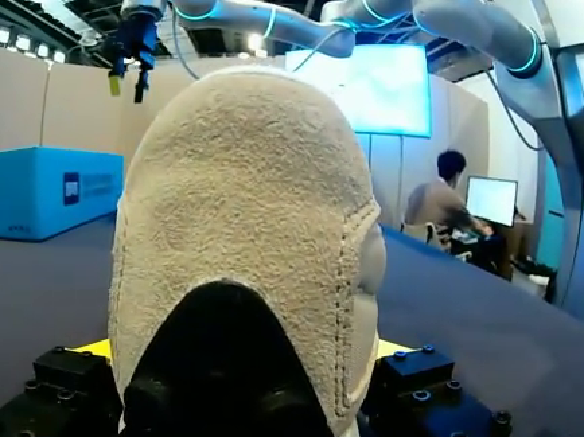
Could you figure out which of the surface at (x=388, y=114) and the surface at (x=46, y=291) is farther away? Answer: the surface at (x=388, y=114)
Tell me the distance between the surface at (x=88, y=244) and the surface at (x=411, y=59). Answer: 2.010m
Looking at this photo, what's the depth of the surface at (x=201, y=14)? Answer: 0.514m
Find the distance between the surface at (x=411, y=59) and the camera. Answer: 1.584m
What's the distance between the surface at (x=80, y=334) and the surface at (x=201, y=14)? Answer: 0.677m
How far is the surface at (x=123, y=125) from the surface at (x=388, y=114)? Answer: 2.330m
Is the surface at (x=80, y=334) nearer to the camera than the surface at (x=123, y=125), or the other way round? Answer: the surface at (x=80, y=334)
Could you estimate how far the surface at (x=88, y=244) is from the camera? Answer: 0.318m
